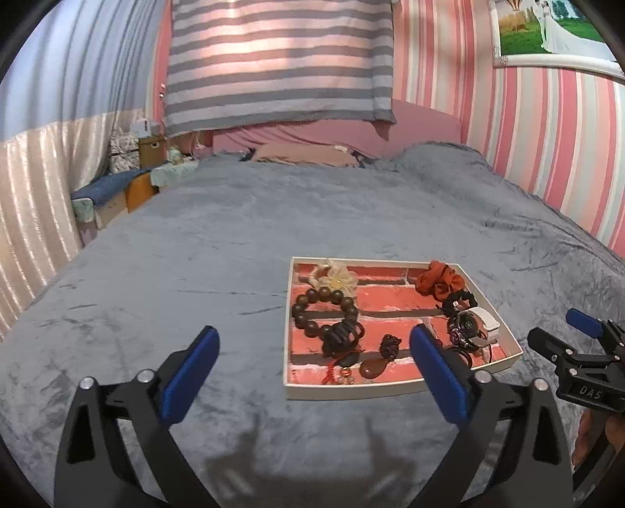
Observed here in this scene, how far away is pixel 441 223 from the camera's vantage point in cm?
71.4

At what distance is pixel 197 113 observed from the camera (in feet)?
4.63

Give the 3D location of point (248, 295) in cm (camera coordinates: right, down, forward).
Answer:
(-10.0, 6.1, 36.1)

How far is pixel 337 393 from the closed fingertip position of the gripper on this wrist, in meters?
0.14

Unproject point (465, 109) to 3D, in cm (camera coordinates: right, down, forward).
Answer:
(131.0, -126.4, 147.7)

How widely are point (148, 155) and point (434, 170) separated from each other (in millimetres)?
2082

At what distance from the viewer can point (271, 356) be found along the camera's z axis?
10.59 inches

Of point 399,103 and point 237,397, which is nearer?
point 237,397

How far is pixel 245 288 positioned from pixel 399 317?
0.805ft

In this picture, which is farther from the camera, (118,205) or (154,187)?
(154,187)

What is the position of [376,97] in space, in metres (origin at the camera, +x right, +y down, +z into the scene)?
(0.449, -1.127, 1.393)

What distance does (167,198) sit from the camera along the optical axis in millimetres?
745

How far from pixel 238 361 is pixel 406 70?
2190mm

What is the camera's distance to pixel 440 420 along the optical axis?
19.2 centimetres

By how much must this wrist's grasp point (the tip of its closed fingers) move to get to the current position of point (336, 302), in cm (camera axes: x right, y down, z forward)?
(3.5, 3.4, 22.3)

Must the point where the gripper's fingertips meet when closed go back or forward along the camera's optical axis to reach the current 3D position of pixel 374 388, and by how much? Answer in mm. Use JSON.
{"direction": "forward", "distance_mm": 81}

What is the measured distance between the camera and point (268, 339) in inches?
11.46

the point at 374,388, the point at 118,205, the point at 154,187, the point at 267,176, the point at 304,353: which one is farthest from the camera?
the point at 154,187

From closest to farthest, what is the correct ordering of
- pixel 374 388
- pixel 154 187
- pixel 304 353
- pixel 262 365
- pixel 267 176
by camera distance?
pixel 374 388 < pixel 262 365 < pixel 304 353 < pixel 267 176 < pixel 154 187

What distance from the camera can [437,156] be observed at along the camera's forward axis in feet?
4.38

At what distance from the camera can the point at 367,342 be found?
11.74 inches

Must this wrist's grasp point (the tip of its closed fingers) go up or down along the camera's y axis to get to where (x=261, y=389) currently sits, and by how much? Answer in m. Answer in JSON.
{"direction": "down", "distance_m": 0.109}

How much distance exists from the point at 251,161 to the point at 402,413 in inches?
53.82

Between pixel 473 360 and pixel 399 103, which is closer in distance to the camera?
pixel 473 360

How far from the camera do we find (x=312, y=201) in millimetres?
767

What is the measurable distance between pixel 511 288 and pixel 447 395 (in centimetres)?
53.8

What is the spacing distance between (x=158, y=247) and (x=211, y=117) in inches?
57.59
